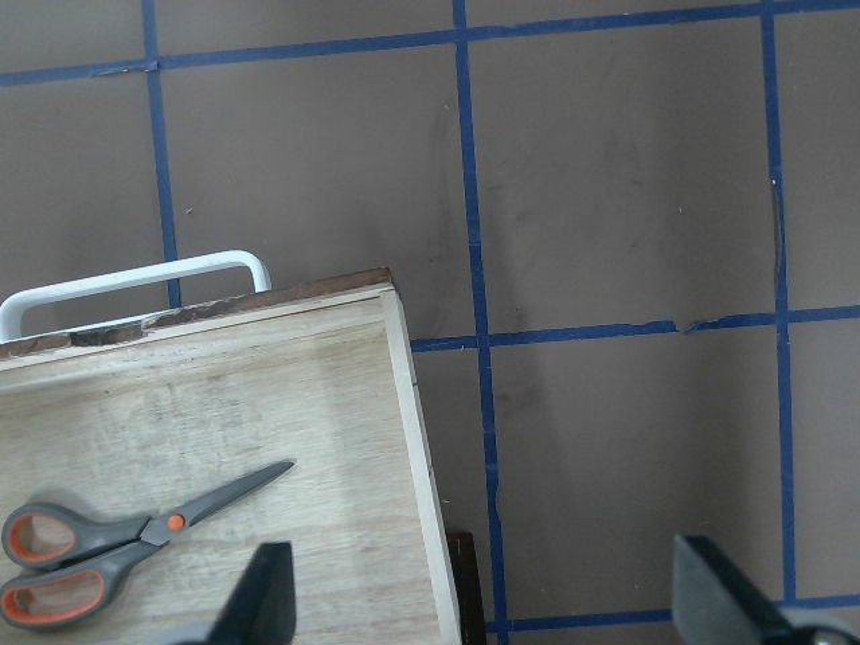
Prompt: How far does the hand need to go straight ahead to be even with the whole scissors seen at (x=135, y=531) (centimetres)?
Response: 21.2 cm.

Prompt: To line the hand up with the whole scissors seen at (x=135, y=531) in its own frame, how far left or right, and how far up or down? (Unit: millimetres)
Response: Left: 197 mm and down: 92 mm.

